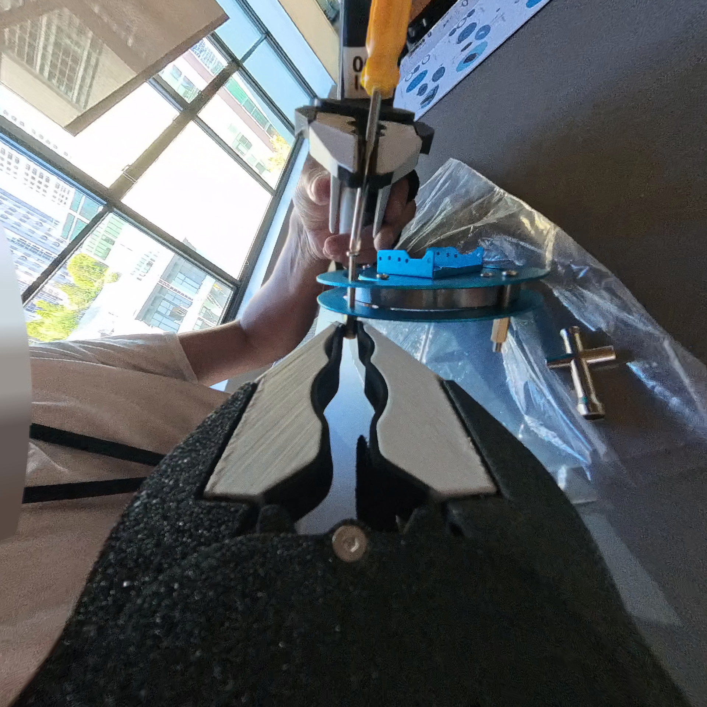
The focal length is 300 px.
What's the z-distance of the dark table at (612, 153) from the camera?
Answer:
The dark table at (612, 153) appears at a camera distance of 184mm.
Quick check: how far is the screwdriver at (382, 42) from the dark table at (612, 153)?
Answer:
The actual distance between the screwdriver at (382, 42) and the dark table at (612, 153) is close to 162mm.
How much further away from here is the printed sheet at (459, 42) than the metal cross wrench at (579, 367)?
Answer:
Along the viewing axis, the printed sheet at (459, 42) lies beyond the metal cross wrench at (579, 367) by 290mm.
